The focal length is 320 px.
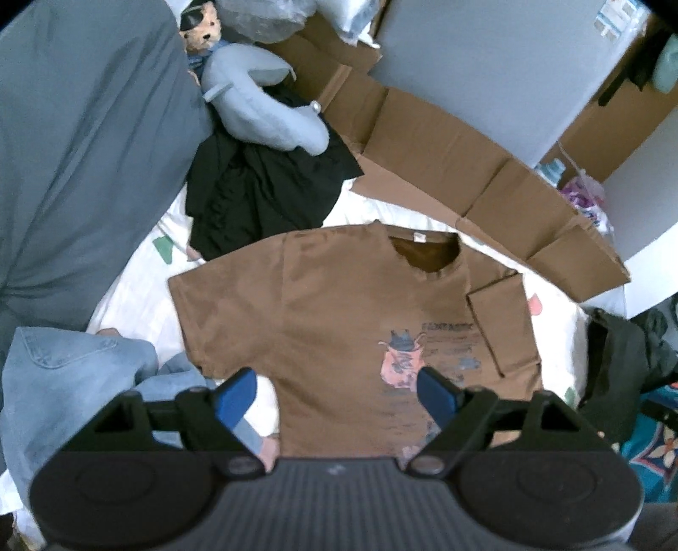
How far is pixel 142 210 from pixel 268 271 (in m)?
0.244

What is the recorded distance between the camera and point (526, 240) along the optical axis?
0.698 m

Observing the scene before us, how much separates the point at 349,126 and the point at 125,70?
1.796 ft

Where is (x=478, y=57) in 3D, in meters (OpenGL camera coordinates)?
(0.290, 0.499, -0.469)

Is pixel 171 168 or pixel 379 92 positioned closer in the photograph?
pixel 171 168

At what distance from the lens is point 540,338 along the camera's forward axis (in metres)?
0.625

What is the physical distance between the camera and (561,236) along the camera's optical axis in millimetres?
619

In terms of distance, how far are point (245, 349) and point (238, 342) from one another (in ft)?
0.051

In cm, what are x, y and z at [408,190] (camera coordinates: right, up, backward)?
(16.5, 25.4, -72.6)

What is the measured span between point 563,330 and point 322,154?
72.7 cm

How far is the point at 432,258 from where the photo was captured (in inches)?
24.14

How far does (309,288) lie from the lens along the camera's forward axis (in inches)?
20.11

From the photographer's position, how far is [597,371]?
55.8 centimetres

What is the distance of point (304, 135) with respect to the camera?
0.499 m

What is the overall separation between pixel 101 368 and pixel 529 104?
879 mm

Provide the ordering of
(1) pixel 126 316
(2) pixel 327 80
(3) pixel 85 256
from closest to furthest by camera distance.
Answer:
(3) pixel 85 256
(1) pixel 126 316
(2) pixel 327 80

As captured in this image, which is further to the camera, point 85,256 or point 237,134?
point 237,134

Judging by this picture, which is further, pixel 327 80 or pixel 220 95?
pixel 327 80

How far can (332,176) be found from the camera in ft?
1.745

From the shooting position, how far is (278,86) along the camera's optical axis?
57.2cm

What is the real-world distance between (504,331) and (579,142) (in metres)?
0.673

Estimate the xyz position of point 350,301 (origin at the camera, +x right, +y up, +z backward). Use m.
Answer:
(0.016, -0.012, -0.531)

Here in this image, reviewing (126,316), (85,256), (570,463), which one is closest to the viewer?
(570,463)
